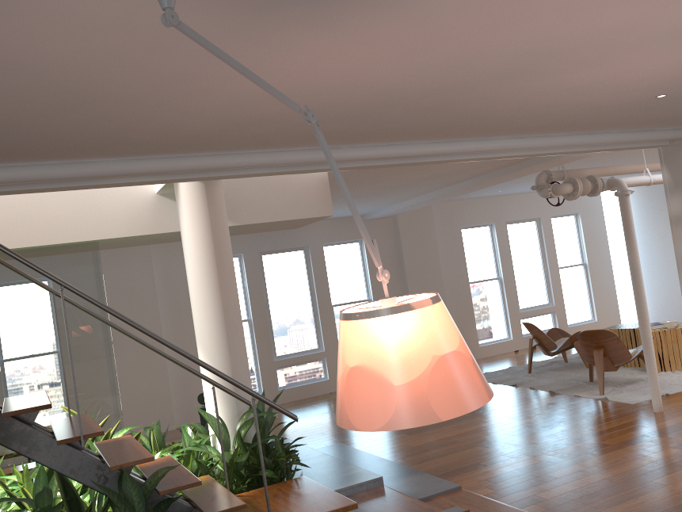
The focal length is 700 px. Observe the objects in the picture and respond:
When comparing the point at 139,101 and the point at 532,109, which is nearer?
the point at 139,101

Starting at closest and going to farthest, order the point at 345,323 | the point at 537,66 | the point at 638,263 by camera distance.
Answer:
the point at 345,323 < the point at 537,66 < the point at 638,263

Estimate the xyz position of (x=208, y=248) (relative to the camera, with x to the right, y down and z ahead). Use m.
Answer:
(-0.89, -0.05, 4.76)

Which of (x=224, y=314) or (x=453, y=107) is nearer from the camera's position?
(x=453, y=107)

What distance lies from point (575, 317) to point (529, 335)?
47.4 inches

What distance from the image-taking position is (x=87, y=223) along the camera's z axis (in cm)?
524

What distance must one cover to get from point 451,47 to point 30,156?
1.67 metres

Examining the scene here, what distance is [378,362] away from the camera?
143 centimetres

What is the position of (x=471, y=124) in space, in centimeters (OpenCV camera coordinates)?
(63, -63, 339)

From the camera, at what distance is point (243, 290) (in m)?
10.7

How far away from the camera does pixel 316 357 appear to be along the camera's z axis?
1096cm

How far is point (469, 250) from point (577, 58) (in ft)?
33.2

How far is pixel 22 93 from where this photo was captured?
2010 mm

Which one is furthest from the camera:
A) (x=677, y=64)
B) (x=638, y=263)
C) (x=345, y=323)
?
(x=638, y=263)

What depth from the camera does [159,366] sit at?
9.86m

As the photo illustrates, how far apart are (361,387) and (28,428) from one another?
245 cm

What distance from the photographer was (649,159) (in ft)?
33.7

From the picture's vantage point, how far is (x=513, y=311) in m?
12.6

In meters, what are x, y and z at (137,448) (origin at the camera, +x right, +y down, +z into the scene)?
(-1.01, 0.96, 3.52)

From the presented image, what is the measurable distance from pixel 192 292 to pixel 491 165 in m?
4.08

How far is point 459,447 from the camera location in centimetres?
651

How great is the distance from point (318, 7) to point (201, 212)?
3.22m

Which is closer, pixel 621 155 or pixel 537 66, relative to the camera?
pixel 537 66
